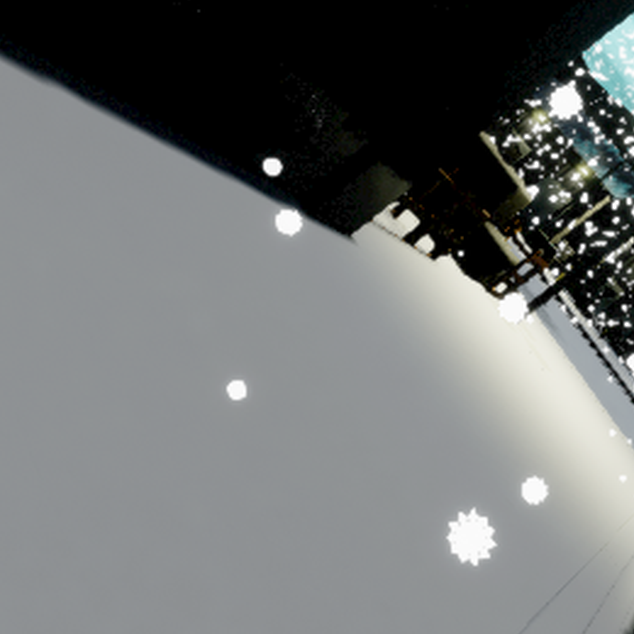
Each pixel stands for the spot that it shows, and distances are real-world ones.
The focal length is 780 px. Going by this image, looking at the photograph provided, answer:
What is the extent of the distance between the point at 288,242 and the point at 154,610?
163 inches

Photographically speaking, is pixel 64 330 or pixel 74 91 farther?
pixel 74 91

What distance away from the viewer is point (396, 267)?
378 inches

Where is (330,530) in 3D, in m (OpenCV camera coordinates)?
(0.10, 1.07, 4.18)

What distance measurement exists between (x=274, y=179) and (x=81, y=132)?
9.00ft

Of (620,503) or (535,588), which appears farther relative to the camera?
(620,503)

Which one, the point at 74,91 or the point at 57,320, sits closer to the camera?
the point at 57,320

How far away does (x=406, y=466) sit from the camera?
5578 mm

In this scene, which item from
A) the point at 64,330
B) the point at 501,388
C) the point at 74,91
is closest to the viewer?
the point at 64,330

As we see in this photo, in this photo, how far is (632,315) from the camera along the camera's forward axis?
51.6 meters

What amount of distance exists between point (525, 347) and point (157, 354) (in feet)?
37.6

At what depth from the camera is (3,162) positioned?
399 centimetres

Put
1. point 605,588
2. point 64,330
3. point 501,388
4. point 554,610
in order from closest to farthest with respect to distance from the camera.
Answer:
point 64,330, point 554,610, point 605,588, point 501,388

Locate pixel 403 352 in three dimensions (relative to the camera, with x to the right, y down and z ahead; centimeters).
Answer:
(85, 32, 740)

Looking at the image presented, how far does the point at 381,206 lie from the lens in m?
8.38

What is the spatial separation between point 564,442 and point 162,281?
27.6 feet

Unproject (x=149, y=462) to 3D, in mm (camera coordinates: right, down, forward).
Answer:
(-626, 561, 3405)

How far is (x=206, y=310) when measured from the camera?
4658mm

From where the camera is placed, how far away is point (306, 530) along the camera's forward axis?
3985 millimetres

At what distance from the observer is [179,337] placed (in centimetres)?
424

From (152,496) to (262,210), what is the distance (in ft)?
12.4

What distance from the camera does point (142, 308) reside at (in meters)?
4.14

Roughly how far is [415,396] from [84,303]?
3701 mm
